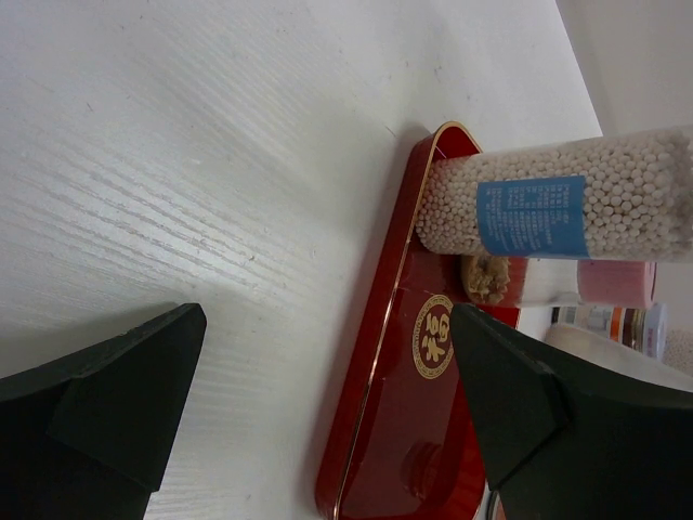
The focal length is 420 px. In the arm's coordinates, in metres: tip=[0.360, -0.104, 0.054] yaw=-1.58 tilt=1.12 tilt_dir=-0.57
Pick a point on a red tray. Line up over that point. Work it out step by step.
Red tray: pixel (403, 457)
Where the gripper would land: (255, 305)
Gap right in the image ~ 0.112 m
Gap up in the image ~ -0.104 m
Image right, in the arm's axes = (cos(yaw), sin(yaw)) = (cos(-1.58), sin(-1.58)) = (-0.009, -1.000)
Image up, in the arm's axes = (-sin(yaw), cos(yaw)) = (1.000, -0.009)
Move = gap right * image right + gap up * image up = 0.112 * (-0.009, -1.000) + (-0.104) * (1.000, -0.009) = (-0.105, -0.111) m
New position = tip + move = (0.360, -0.104) + (-0.105, -0.111) = (0.255, -0.215) m
Length of the move = sqrt((-0.105)**2 + (-0.111)**2) = 0.153 m
Already lined up (within 0.02 m)? 0.153 >= 0.02, so no
